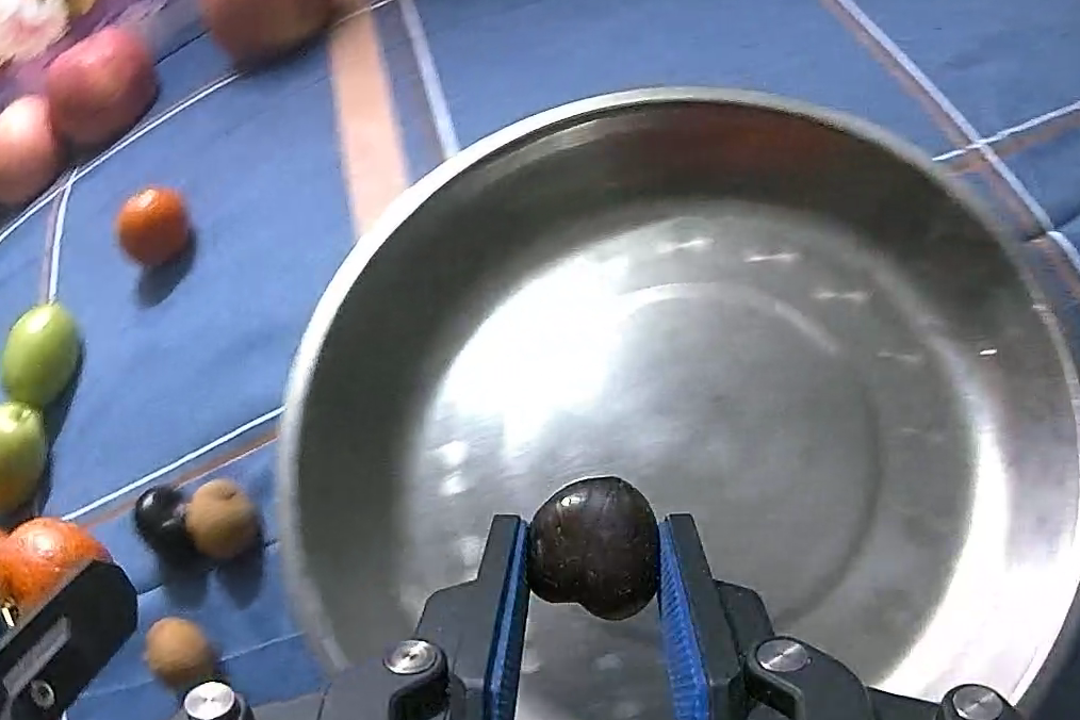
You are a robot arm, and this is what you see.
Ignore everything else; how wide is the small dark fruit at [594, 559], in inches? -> 0.9 inches
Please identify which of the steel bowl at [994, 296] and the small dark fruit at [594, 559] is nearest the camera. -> the small dark fruit
